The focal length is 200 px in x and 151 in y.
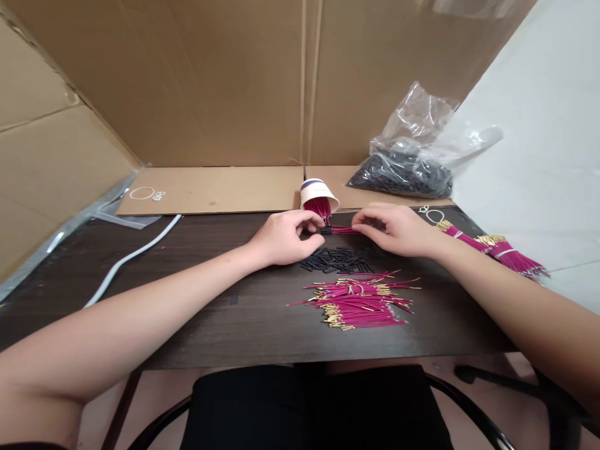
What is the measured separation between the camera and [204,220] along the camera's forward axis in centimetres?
39.2

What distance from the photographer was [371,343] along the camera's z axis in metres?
0.241

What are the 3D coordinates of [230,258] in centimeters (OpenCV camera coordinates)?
(-9.3, 6.0, 27.0)

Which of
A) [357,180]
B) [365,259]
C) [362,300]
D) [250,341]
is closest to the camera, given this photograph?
[250,341]

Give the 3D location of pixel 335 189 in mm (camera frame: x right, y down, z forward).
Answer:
(83, -111, 465)

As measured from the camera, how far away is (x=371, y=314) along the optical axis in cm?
26.2

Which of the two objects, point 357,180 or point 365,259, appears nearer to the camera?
point 365,259

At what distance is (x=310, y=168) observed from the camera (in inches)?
20.23

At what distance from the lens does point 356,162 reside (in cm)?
52.9

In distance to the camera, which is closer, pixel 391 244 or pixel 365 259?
pixel 391 244

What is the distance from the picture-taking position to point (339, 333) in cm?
25.1

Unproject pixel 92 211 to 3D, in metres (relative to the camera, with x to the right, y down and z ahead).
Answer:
(-0.409, -0.035, 0.412)

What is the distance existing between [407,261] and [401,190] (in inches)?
7.83

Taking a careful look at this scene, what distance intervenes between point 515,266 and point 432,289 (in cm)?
14.4

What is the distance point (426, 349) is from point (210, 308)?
0.950 ft

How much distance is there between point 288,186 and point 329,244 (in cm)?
20.7

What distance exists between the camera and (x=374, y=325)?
0.255m

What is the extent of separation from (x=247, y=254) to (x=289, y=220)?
3.37 inches

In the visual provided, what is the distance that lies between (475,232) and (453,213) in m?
0.068

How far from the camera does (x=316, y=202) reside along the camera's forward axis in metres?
0.405

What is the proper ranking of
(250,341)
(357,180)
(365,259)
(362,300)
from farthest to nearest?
(357,180) > (365,259) > (362,300) > (250,341)

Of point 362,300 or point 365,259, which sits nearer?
point 362,300

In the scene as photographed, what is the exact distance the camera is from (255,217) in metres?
0.398
